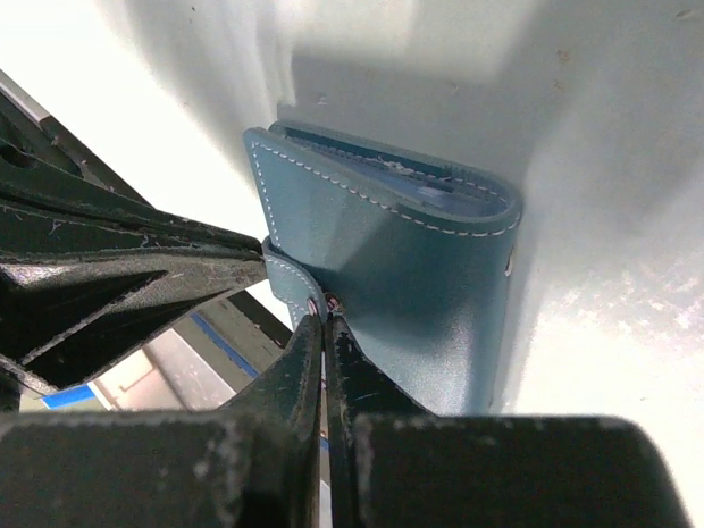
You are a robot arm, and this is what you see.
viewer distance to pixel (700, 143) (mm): 76
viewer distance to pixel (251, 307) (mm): 243
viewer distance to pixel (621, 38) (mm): 75
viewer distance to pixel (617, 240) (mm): 94
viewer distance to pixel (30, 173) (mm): 129
